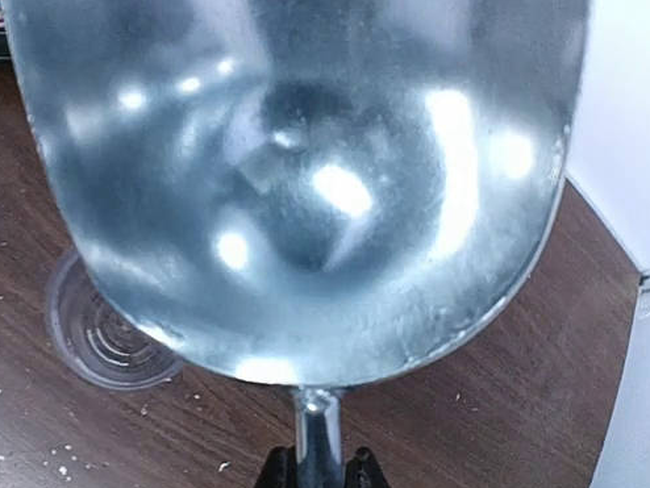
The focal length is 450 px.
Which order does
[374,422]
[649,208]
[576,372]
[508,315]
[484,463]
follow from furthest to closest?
1. [649,208]
2. [576,372]
3. [508,315]
4. [484,463]
5. [374,422]

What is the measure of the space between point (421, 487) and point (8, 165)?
0.38 metres

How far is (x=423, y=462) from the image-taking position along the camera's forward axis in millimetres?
318

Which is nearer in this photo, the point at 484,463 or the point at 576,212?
the point at 484,463

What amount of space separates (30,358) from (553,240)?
0.49m

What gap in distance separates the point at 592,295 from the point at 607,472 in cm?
22.1

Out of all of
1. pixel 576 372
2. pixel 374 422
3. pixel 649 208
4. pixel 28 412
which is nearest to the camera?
pixel 28 412

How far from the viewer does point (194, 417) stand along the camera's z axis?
0.26 m

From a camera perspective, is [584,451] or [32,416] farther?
[584,451]

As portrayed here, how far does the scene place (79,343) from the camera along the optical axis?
0.785ft

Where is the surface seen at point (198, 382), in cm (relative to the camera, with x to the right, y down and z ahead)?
(-7.9, 8.7, 26.5)

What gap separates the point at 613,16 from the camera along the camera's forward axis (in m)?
0.34

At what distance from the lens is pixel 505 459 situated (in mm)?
353

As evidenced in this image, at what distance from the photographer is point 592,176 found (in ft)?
1.63

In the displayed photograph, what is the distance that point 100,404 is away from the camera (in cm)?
23.6

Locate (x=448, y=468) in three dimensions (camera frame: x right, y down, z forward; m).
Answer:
(0.101, 0.184, 0.325)

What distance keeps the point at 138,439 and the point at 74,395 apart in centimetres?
4.8

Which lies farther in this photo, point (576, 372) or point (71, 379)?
point (576, 372)

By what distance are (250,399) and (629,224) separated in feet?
1.77

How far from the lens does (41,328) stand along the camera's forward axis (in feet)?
0.76

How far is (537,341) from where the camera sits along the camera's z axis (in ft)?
1.32

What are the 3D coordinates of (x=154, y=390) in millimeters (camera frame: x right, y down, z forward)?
(-105, 91, 253)

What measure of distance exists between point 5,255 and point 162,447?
15.5 centimetres
